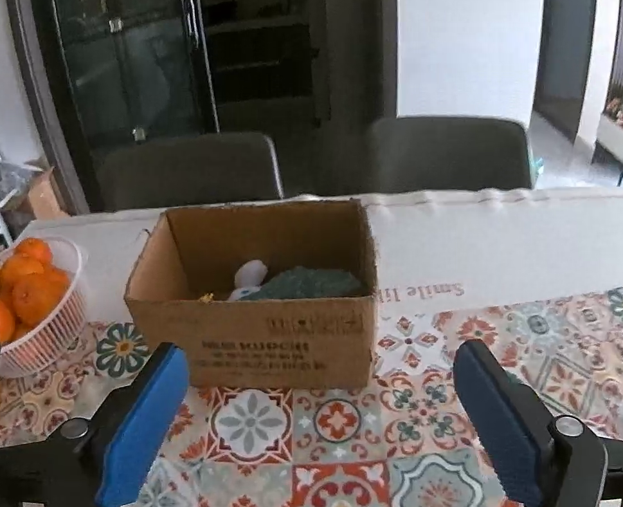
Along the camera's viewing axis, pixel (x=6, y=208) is 55.6 inches out.
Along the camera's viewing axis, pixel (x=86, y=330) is 19.9 inches out.
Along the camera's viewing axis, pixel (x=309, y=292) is 16.0 inches out.
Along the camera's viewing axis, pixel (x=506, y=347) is 17.4 inches out.
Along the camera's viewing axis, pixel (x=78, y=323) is 19.2 inches out.
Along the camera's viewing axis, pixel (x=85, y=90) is 57.1 inches out.
